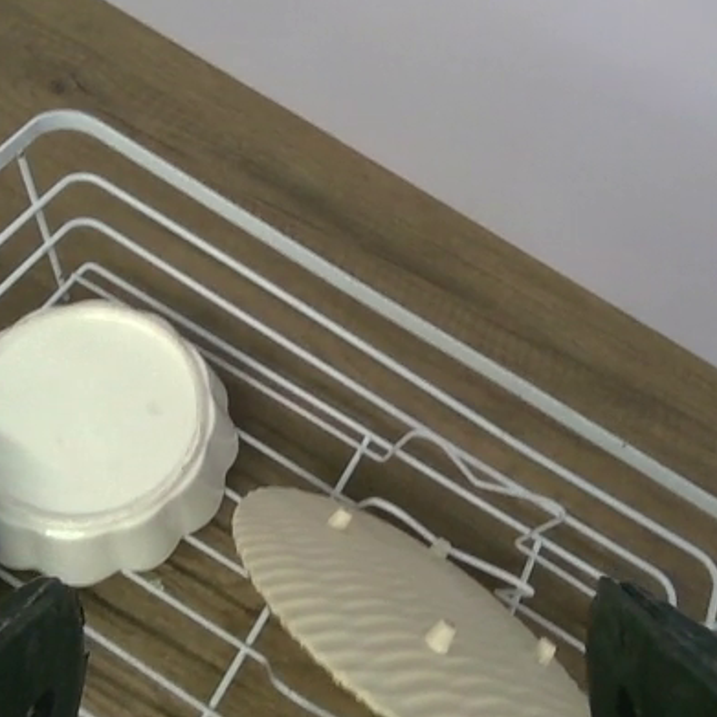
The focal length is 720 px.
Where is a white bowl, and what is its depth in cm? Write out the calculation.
Pixel: (94, 439)
Edge pixels: (10, 328), (167, 556)
Size in pixels = sqrt((167 - 10)^2 + (556 - 328)^2) = 277 px
Actual size: about 13.1 cm
Distance = focal length * actual size / size in pixels = 720 * 13.1 / 277 = 34.1 cm
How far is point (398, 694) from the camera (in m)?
0.220
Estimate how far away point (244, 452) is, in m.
0.403
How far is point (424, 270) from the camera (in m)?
0.491
